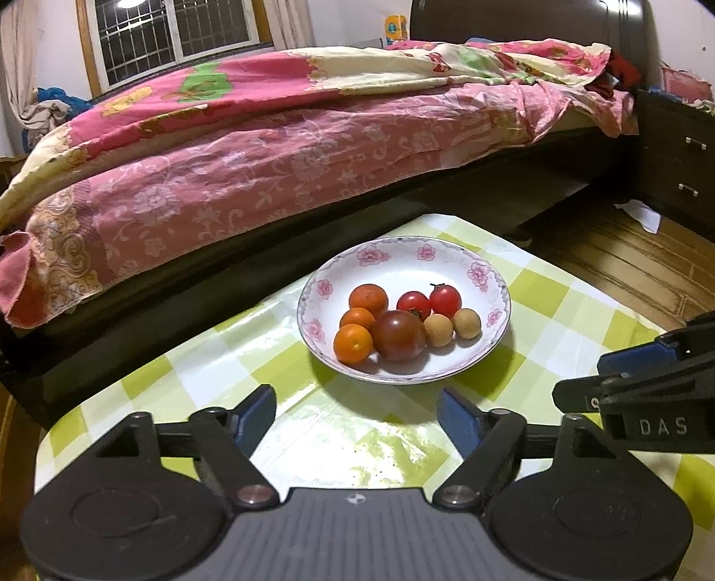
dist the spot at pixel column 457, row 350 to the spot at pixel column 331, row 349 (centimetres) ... 10
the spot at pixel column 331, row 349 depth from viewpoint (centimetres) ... 27
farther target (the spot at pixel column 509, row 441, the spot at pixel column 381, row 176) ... spot at pixel column 381, row 176
